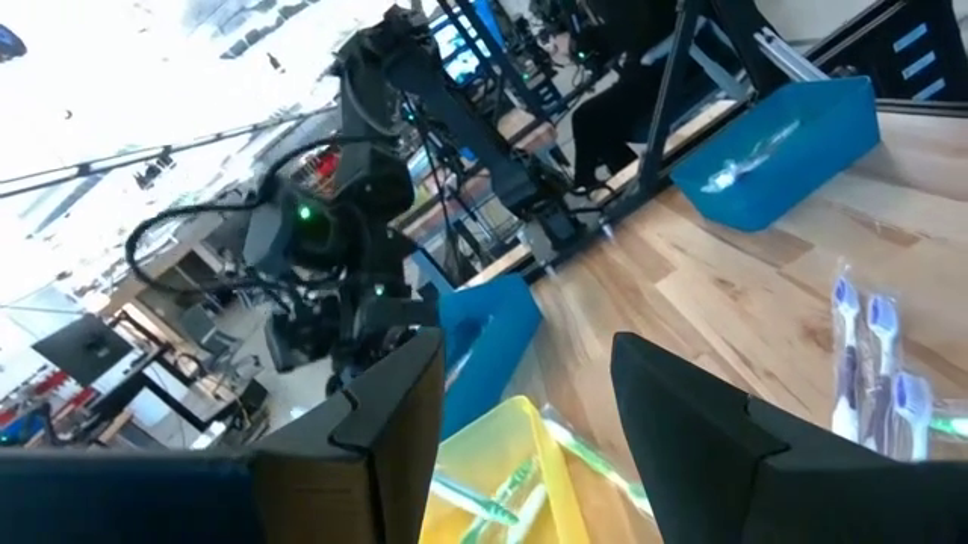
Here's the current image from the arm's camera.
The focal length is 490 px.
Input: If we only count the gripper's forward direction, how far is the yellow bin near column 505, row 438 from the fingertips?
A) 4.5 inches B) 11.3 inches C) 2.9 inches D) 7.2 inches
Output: B
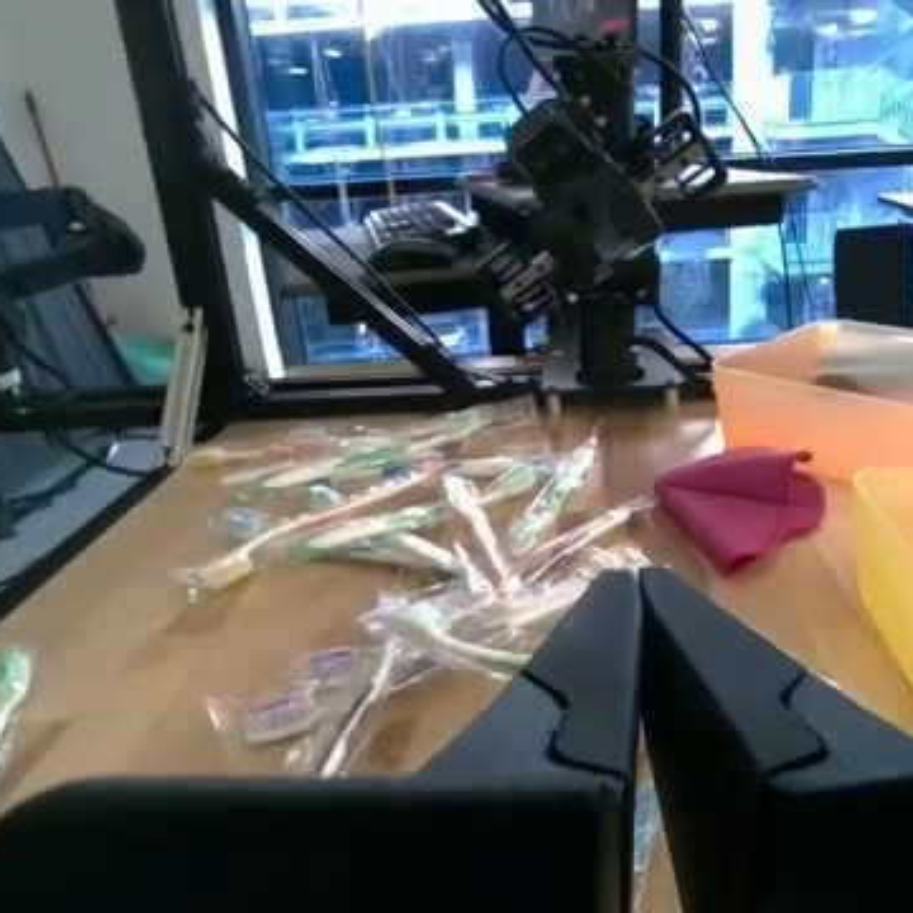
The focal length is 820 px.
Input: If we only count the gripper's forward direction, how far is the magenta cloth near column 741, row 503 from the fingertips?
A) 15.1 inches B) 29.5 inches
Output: A
